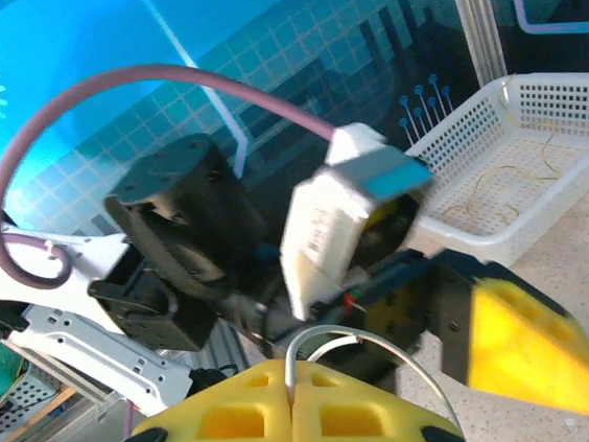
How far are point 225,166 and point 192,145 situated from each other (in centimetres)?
2.0

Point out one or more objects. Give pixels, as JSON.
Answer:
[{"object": "thin whitish cable", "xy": [353, 340]}]

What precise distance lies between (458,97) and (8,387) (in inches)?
40.45

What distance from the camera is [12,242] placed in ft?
1.067

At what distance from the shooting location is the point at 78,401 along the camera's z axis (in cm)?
78.7

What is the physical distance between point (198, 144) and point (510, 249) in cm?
45.9

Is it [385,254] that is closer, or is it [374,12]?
[385,254]

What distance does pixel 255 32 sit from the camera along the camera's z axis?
0.669 m

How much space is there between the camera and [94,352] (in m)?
0.428

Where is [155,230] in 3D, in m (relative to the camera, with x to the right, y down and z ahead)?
(-0.065, 0.004, 0.190)

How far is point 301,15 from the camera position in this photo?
68.4 centimetres

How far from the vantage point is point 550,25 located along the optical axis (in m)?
0.691

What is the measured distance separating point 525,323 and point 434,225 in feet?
1.294

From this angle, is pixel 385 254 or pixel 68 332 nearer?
pixel 385 254

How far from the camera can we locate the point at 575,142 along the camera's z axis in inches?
25.95

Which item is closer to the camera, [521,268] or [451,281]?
[451,281]

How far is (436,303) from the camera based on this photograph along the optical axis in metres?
0.201

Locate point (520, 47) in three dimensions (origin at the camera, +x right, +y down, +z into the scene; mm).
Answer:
(420, -322, 768)
